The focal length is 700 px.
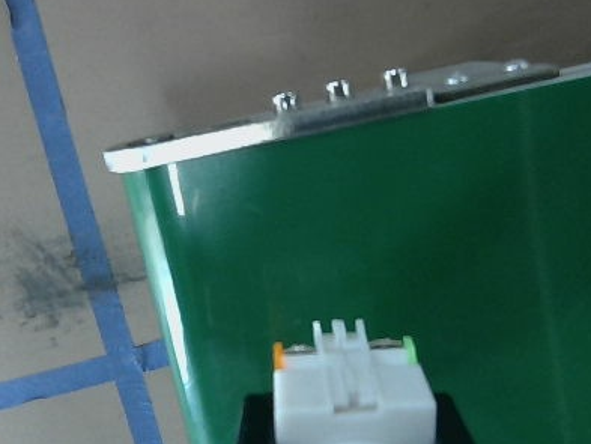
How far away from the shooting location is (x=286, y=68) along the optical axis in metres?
0.235

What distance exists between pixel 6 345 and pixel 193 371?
101 mm

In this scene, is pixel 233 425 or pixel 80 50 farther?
pixel 80 50

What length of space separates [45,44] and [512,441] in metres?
0.188

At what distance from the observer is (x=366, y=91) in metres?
0.239

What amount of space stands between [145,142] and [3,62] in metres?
0.089

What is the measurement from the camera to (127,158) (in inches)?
6.60

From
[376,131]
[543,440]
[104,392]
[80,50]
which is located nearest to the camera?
[376,131]

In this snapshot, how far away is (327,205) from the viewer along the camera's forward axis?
0.176 metres

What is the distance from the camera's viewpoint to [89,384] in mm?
255

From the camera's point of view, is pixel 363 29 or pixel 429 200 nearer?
pixel 429 200

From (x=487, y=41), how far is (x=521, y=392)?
0.387 feet

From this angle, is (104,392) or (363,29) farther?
(104,392)

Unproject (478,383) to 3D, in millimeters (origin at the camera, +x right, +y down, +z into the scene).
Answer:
(49, 43, 190)

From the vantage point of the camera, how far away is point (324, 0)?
0.756 ft

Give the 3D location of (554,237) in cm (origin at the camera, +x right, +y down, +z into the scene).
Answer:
(6.8, 0.4, 18.3)

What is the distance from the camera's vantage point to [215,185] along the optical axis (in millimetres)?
172

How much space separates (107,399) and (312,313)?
0.367 feet

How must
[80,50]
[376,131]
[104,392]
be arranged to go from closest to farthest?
[376,131] < [80,50] < [104,392]

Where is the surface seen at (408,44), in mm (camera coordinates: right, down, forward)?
(39, -61, 236)

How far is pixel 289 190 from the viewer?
0.571 ft

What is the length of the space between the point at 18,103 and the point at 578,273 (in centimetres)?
18.2

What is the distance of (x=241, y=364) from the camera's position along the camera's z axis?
0.605 feet
